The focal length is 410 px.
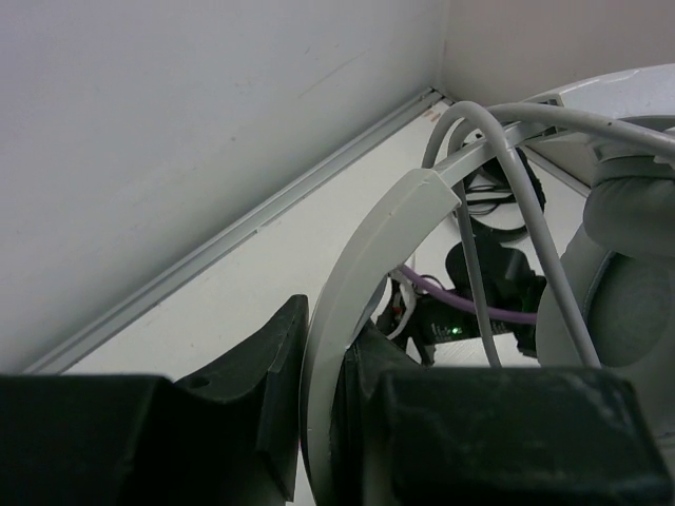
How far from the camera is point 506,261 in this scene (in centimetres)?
37.0

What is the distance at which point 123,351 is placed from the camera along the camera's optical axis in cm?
63.7

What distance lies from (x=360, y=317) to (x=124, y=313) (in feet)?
2.228

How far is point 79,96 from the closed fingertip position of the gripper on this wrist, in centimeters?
47.9

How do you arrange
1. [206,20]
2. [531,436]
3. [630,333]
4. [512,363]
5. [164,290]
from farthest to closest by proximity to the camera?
[164,290] → [512,363] → [206,20] → [630,333] → [531,436]

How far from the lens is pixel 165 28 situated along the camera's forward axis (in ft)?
1.587

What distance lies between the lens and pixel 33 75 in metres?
0.427

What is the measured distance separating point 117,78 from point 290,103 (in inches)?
11.00

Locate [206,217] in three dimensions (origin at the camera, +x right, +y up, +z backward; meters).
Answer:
(-0.237, 0.072, -0.726)

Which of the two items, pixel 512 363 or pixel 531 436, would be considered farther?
pixel 512 363

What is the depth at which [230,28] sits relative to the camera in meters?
0.539

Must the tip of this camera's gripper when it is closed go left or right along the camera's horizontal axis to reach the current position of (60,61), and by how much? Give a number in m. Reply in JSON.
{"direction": "left", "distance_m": 0.293}

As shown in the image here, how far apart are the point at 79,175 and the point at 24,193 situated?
6.3cm

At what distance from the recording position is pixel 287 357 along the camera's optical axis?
8.9cm

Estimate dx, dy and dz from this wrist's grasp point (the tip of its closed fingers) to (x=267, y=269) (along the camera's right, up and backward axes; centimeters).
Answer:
(-11.7, -0.2, -54.8)

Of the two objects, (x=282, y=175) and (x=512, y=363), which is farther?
(x=282, y=175)

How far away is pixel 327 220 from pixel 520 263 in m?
0.414

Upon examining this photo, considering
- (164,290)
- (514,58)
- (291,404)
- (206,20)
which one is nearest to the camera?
(291,404)

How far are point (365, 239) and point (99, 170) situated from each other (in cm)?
55.9

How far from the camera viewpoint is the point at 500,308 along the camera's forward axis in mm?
397

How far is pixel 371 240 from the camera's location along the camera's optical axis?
98mm

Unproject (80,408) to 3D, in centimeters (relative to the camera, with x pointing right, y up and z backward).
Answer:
(-2.0, -1.2, -3.2)

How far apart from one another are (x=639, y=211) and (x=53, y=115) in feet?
1.826

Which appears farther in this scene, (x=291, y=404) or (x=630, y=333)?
(x=630, y=333)

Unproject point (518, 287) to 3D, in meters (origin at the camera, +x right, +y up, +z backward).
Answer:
(0.162, -0.026, -0.373)

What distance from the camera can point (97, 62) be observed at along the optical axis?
0.459 m

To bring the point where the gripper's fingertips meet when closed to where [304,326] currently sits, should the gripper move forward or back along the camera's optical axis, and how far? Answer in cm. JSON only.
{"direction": "back", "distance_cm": 3.3}
